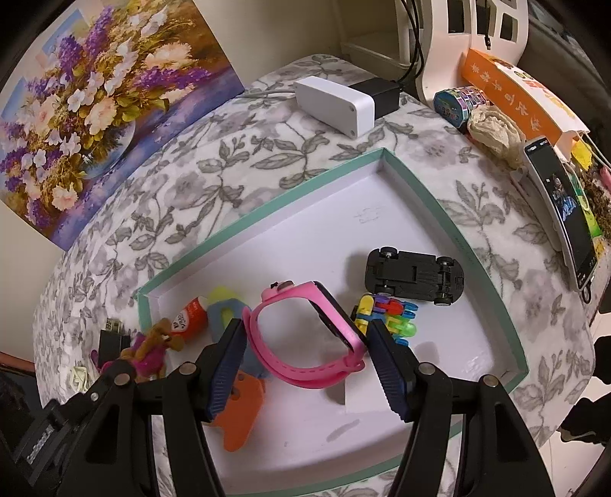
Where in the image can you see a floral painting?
(84,103)

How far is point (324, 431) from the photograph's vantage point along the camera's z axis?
0.15m

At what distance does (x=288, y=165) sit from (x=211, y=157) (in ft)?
0.41

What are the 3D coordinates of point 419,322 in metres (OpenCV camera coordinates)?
(0.090, 0.046, 0.163)

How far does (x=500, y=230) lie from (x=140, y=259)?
16.64 inches

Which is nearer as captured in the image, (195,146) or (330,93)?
(330,93)

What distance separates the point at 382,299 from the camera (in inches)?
5.76

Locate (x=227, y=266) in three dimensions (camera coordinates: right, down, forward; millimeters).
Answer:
(-75, 4, 220)

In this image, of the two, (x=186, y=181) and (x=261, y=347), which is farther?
(x=186, y=181)

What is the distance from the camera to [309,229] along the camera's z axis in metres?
0.21

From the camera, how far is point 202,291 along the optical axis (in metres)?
0.22

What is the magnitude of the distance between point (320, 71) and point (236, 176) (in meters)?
0.26

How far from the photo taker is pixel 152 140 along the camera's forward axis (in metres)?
0.33

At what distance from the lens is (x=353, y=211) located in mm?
207

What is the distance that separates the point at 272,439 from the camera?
0.517 feet

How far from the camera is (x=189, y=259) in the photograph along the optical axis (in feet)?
0.69

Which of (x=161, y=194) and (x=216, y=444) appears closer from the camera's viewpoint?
(x=216, y=444)

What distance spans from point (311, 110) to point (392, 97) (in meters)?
0.11
